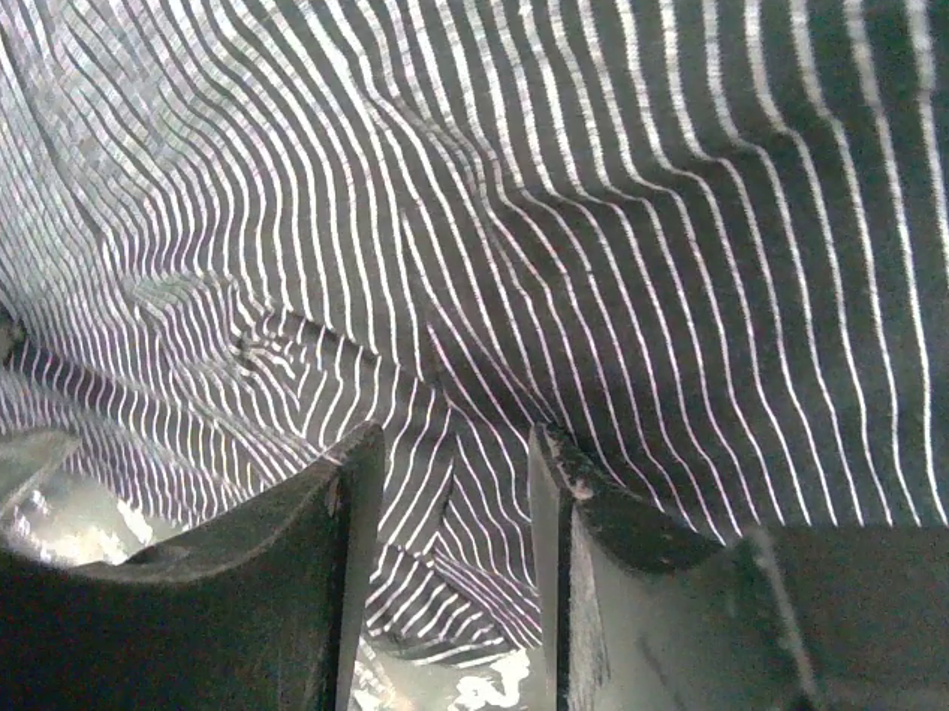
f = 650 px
Operator: In the left-right direction, how far is the striped cloth at pixel (704, 225) from the fingers? Answer in a sentence.
Robot: Lining my fingers up with the striped cloth at pixel (704, 225) takes a sideways move of 46 mm right.
Operator: What distance separates the striped cloth at pixel (704, 225) from the camera? Answer in a sentence.
Robot: Measured from the camera, the striped cloth at pixel (704, 225) is 113 mm away.
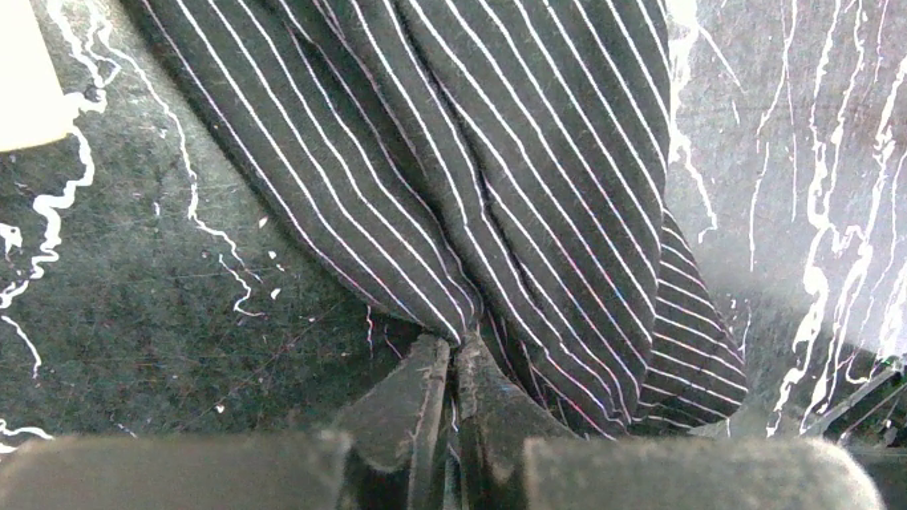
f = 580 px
Operator: In the left-right direction, how far is the cloth at pixel (425, 85) from the fingers? Answer in a sentence.
Robot: Lining my fingers up with the cloth at pixel (425, 85) takes a sideways move of 5 mm left.
Operator: What distance separates the cloth at pixel (425, 85) from the camera? Answer in a sentence.
Robot: Measured from the camera, the cloth at pixel (425, 85) is 116 mm away.
